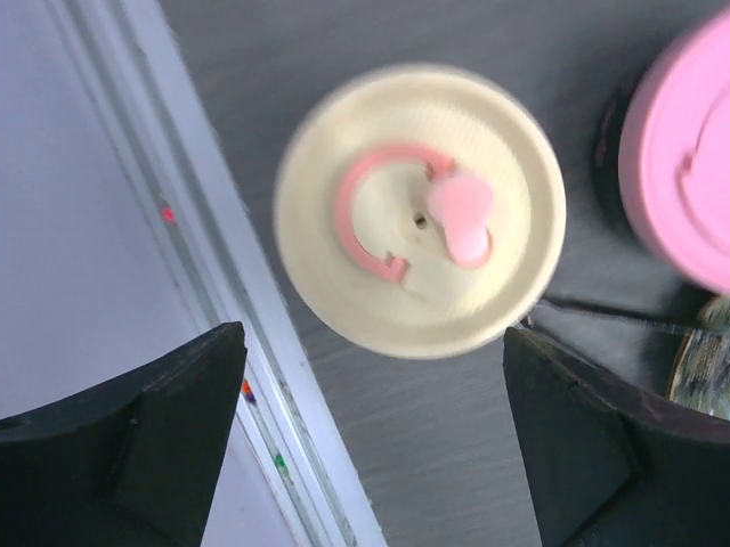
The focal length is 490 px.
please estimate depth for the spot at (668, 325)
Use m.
0.275 m.
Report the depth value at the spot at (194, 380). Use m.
0.111 m.
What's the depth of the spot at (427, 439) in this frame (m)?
0.309 m.
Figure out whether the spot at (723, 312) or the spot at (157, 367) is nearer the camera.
The spot at (157, 367).
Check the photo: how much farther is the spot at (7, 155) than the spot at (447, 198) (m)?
0.054 m.
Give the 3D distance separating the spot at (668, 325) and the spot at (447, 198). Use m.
0.179 m.
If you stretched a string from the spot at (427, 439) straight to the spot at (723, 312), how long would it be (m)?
0.181 m.
